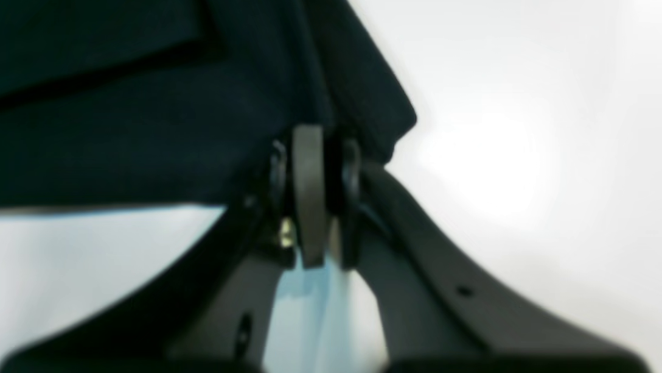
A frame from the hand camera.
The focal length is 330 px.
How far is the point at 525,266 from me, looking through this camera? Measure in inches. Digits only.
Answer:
4.6
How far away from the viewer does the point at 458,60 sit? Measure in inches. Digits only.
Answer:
4.7
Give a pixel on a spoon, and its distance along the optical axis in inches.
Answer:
no spoon in this image
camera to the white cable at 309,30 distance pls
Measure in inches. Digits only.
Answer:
no white cable visible
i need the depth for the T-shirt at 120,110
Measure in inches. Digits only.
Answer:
4.8
